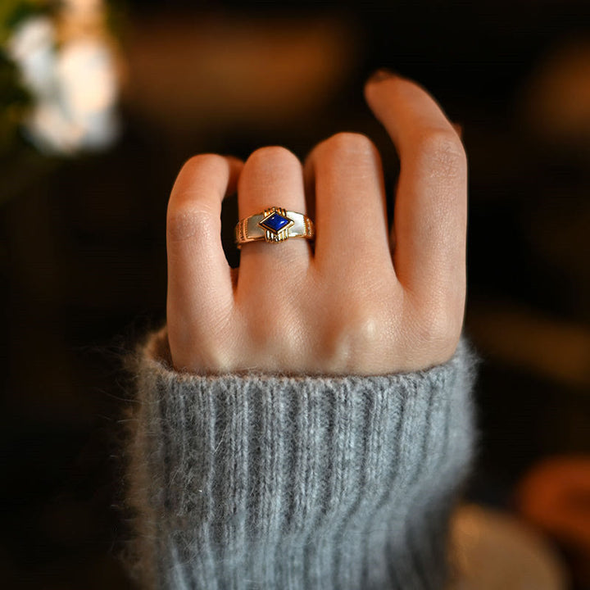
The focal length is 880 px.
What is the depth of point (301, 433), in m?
0.218
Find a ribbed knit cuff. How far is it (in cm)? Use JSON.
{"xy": [298, 477], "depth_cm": 22.1}
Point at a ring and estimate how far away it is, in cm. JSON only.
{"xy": [274, 226], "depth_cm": 22.3}
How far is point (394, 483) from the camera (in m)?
0.233
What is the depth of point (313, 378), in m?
0.219
